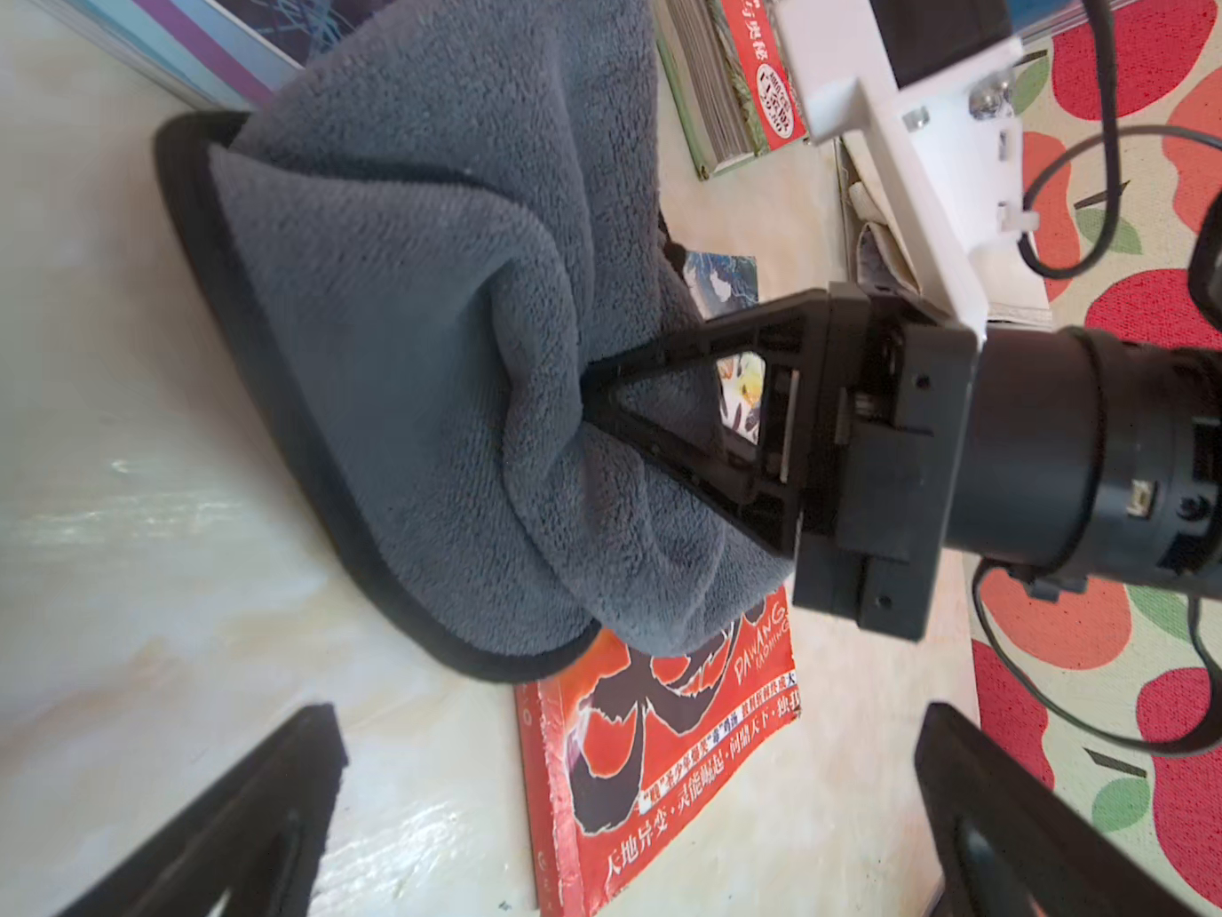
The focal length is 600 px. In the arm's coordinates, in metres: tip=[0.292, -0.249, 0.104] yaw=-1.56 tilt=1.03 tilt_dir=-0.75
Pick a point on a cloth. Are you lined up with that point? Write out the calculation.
Cloth: pixel (432, 286)
Going straight down, the gripper lands at: (361, 651)
Gap right in the picture ≈ -0.012 m (measured parallel to the ground, though from here the point appears right of the landing spot)
Gap up in the picture ≈ 0.077 m
Picture right, in the arm's axes = (cos(yaw), sin(yaw)) = (cos(-1.56), sin(-1.56)) = (0.011, -1.000)
Picture up, in the arm's axes = (-sin(yaw), cos(yaw)) = (1.000, 0.011)
Move = gap right * picture right + gap up * picture up = -0.012 * (0.011, -1.000) + 0.077 * (1.000, 0.011) = (0.077, 0.013) m
Goal = tip + move = (0.292, -0.249) + (0.077, 0.013) = (0.369, -0.236) m
Length of the move = sqrt(0.077^2 + 0.013^2) = 0.078 m
Lined up (within 0.02 m)? 0.078 >= 0.02, so no
